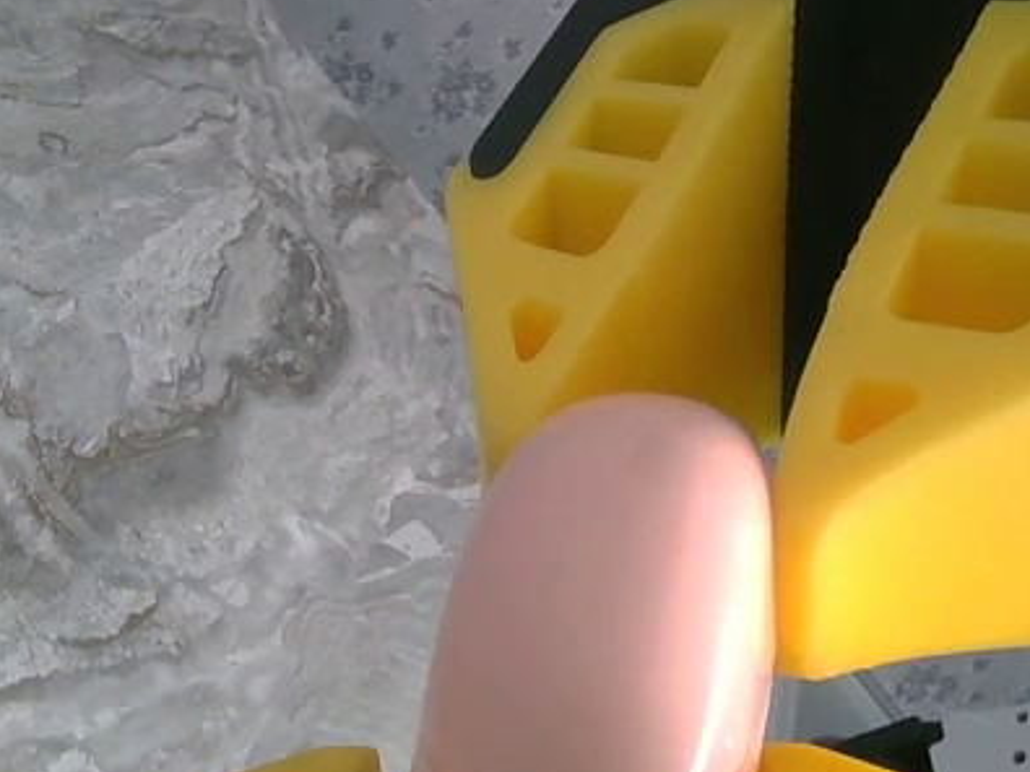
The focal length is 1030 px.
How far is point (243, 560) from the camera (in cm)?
40.2
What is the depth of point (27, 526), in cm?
34.0
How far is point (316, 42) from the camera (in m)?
0.70
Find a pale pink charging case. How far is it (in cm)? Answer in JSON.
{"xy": [589, 703], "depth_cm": 6.2}
